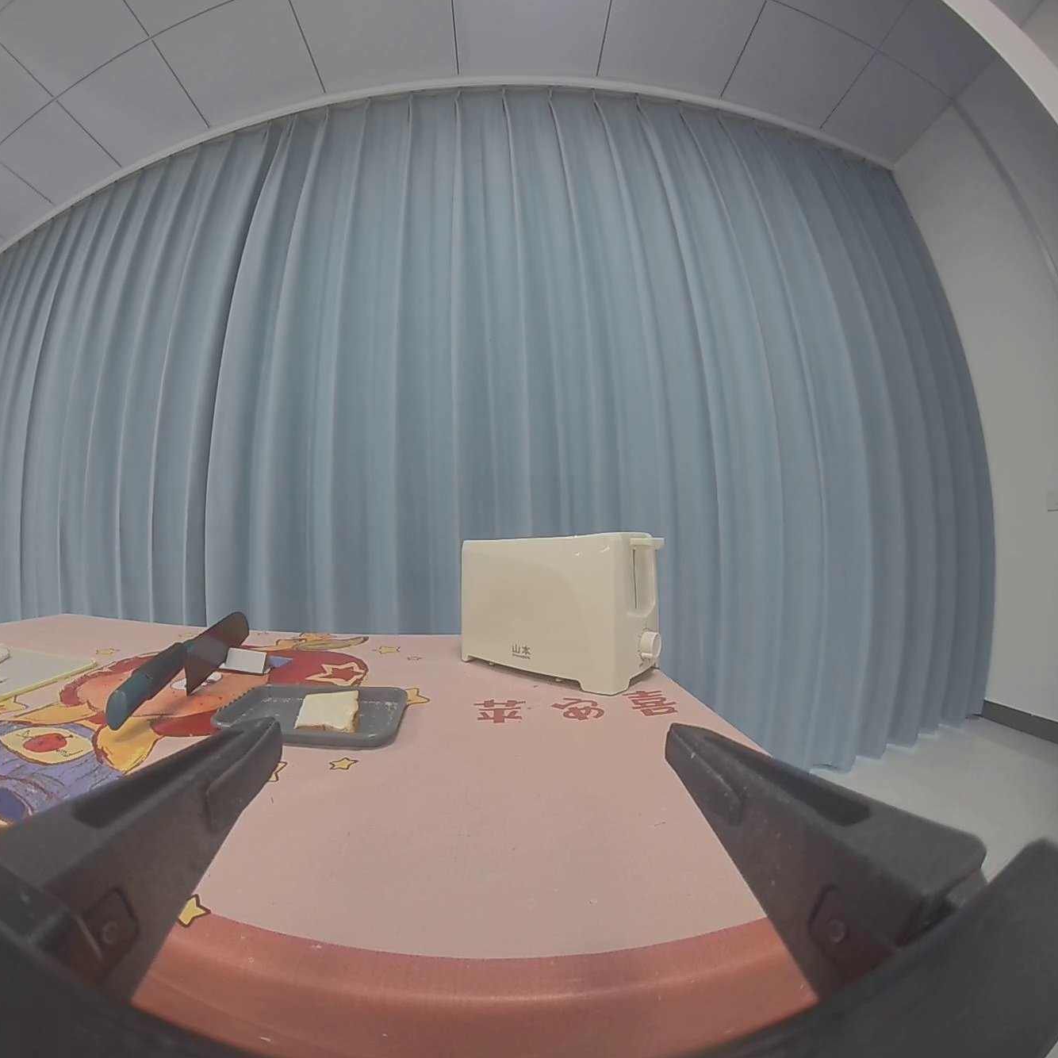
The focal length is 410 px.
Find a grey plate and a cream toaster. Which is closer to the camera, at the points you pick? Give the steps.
Grey plate: at (384, 705), depth ≈ 36.5 cm
Cream toaster: at (558, 608), depth ≈ 42.2 cm
Comparison: 36.5 < 42.2
Answer: grey plate
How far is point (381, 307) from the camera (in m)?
1.25
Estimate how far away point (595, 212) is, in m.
1.24
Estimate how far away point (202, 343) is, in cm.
125.7
